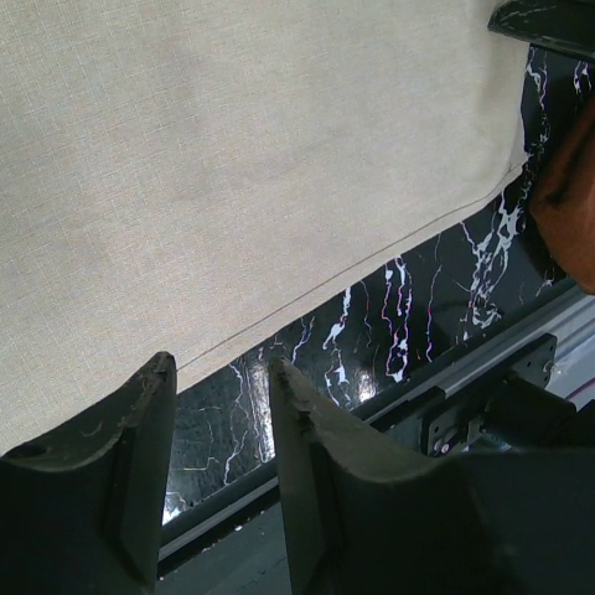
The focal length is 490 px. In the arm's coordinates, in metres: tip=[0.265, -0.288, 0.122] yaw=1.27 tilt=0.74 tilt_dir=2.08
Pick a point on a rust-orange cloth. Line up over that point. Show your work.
Rust-orange cloth: pixel (578, 207)
Going straight down, the gripper lands at: (108, 273)
Offset right in the image: about 0.368 m
Offset up in the image: about 0.011 m
Image right, in the arm's axes = (cos(yaw), sin(yaw)) = (cos(1.27), sin(1.27)) = (0.296, 0.955)
Image up, in the arm's axes = (-sin(yaw), cos(yaw)) = (-0.955, 0.296)
Move = offset right * image right + offset up * image up = 0.368 * (0.296, 0.955) + 0.011 * (-0.955, 0.296) = (0.098, 0.355) m
Goal = tip + move = (0.265, -0.288) + (0.098, 0.355) = (0.363, 0.067) m
Distance to move = sqrt(0.098^2 + 0.355^2) = 0.368 m
Already lined up (within 0.02 m)? 0.368 >= 0.02, so no
